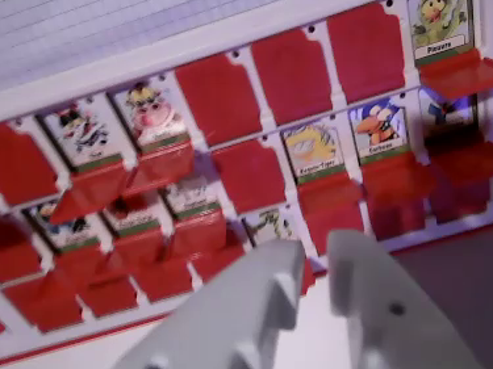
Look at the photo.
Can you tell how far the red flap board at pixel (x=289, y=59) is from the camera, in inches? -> About 7 in.
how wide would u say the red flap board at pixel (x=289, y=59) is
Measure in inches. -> About 1 in.
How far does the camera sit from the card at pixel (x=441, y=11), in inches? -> About 7 in.
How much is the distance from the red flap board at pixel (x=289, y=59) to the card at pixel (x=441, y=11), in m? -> About 0.06 m.
